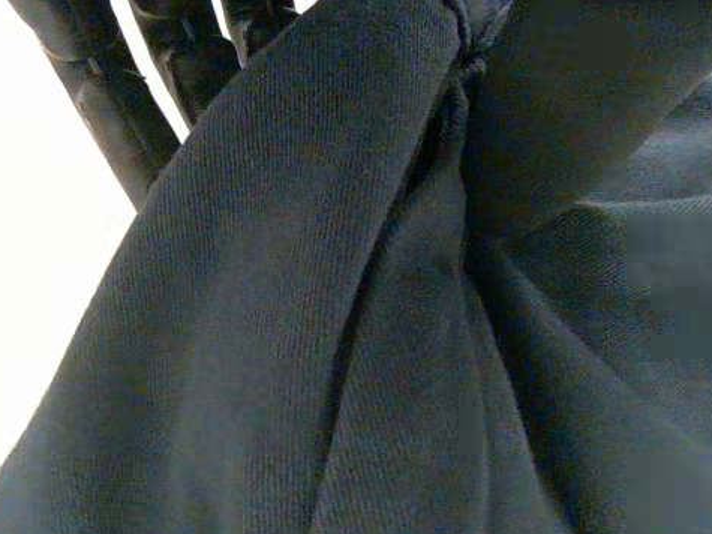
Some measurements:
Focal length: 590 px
Tell me the distance between the camera and pixel column 15, row 63. I need it in inches. Reply in plain English. 19.8 inches or so.
Looking at this photo, what's the depth of pixel column 38, row 282 in inches? Reply in plain English. About 20.0 inches from the camera.
What's the distance from my viewpoint to pixel column 44, row 312 in inches? Reply in plain English. About 20.1 inches.
Please report the distance between the lens and pixel column 95, row 198. I need it in inches. Reply in plain English. Looks like 21.0 inches.
At what distance from the camera does pixel column 57, row 84 appear in inches? Reply in plain English. 20.5 inches.
Distance from pixel column 44, row 312 to pixel column 15, row 63 in inches? Reply in plain English. Just about 8.8 inches.
